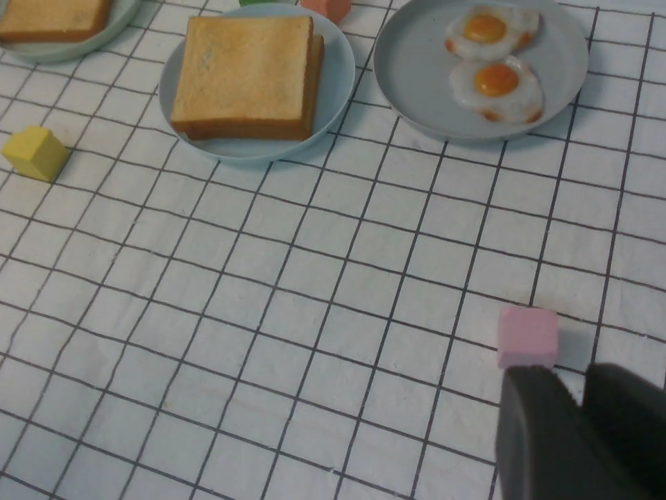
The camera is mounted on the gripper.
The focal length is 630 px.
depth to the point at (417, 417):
447 millimeters.
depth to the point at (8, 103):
642 millimeters.
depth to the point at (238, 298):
507 millimeters.
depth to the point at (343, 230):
527 millimeters.
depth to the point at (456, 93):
575 millimeters.
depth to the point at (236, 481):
440 millimeters.
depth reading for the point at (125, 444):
461 millimeters.
